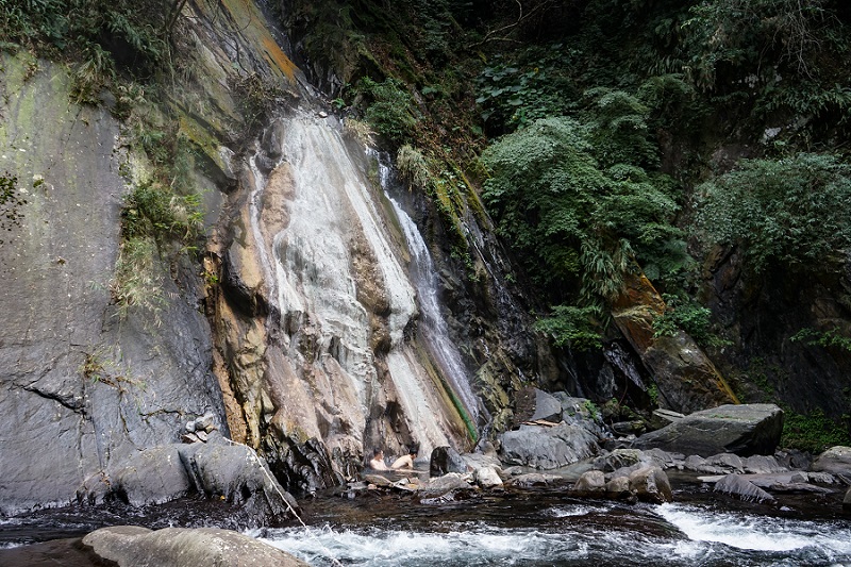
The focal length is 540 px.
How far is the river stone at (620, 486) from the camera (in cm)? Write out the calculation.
Opposite edges: (606, 494), (634, 494)
Actual span ≈ 34.6 cm
Apparent span = 634 - 606 = 28 px
Distance = focal length × actual span / apparent span = 540 × 34.6 / 28 = 667.3 cm
